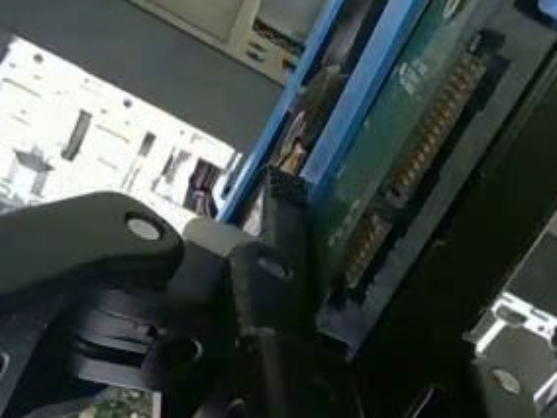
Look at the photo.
Q1. How far is it from the surface at (457, 101) over to the disk at pixel (446, 136)? Answer in centimetres.
A1. 0.5 cm

Q2. Tell me the distance from the viewpoint to the disk at pixel (446, 136). Answer in centimetres.
A2. 11.5 cm

Q3. Camera-to-surface at (495, 413) range? Answer in centimetres.
A3. 11.2 cm

Q4. How much distance separates the camera from the surface at (144, 163)? Answer in centimetres.
A4. 36.1 cm

Q5. How far does the camera sit from the surface at (67, 146)? Answer in centimetres.
A5. 35.8 cm

Q6. How far is it from the surface at (479, 371) over to the surface at (144, 163)? Answer in centimetres.
A6. 26.1 cm

Q7. The surface at (530, 409): less than 20 cm from camera? True or false?
A7. true

